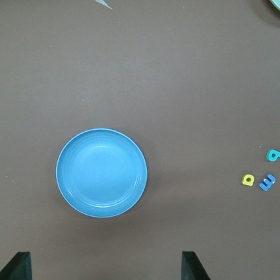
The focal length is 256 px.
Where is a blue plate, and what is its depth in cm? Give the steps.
Pixel: (101, 173)
Opposite edges: (56, 173), (147, 173)
Apparent size = 147 − 56 = 91 px
True size ≈ 19.8 cm
Distance from the camera = focal length × true size / apparent size = 256 × 19.8 / 91 = 55.7 cm
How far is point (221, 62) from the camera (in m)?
0.545
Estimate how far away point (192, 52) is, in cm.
54.1
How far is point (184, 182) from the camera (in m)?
0.583
